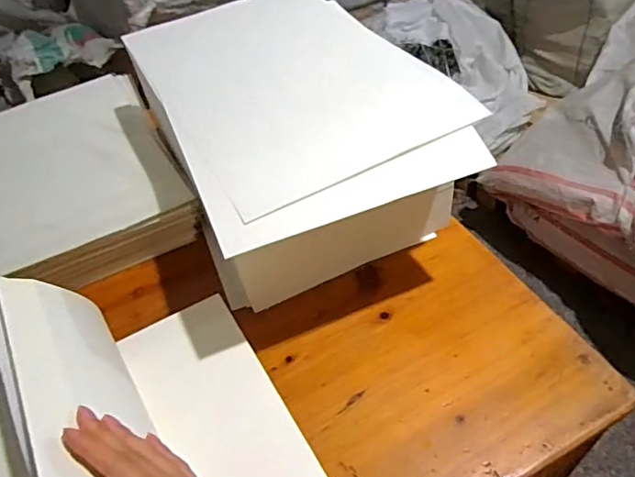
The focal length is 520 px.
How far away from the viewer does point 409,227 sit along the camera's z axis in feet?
2.01

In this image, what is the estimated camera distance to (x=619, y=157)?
1.23m

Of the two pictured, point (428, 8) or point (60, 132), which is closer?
point (60, 132)

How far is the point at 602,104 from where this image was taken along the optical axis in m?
1.37

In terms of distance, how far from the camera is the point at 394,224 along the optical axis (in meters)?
0.61

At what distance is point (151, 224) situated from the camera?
607 mm

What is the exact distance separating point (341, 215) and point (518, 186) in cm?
102.3

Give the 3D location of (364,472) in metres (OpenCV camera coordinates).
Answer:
(0.042, 0.206, 0.444)

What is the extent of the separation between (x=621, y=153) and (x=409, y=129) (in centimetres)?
96.9

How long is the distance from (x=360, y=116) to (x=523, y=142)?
1.07 meters

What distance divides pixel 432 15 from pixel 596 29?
52.1 cm

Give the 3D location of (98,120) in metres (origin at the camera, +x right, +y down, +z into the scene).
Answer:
(-0.310, -0.166, 0.749)

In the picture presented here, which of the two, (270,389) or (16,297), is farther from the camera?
(270,389)

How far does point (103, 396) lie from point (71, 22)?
1.89 m

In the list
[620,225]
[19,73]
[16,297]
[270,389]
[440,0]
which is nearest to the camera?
[16,297]

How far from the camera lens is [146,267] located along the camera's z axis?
0.64m

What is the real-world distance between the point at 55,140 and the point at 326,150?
0.44m

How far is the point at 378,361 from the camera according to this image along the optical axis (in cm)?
52.3

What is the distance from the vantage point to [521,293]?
0.56 metres

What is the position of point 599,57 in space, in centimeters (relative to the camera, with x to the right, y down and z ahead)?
(90.9, -58.1, 167.6)

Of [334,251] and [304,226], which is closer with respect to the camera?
[304,226]

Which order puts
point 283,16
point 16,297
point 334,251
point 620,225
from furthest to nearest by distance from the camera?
point 620,225, point 283,16, point 334,251, point 16,297

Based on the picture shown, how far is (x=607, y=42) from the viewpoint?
1.66 m
